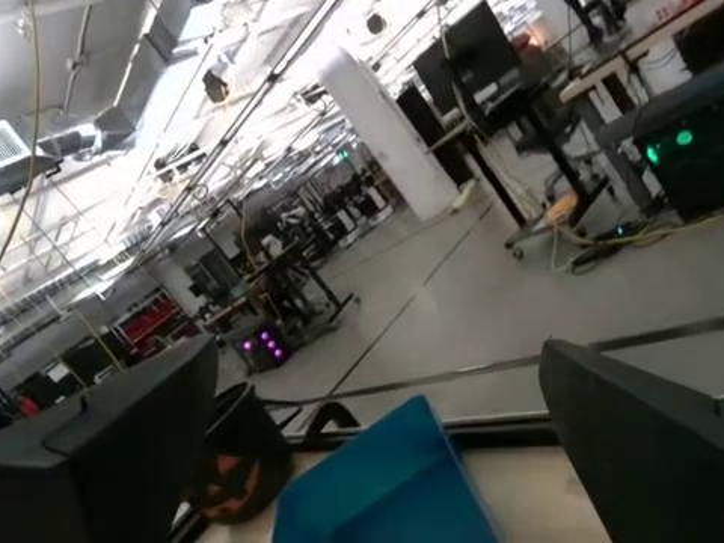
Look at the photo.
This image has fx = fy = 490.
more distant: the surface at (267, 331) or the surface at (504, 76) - the surface at (267, 331)
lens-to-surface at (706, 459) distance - 0.07 metres
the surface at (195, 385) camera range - 0.09 metres
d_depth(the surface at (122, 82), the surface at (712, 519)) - 4.25 metres
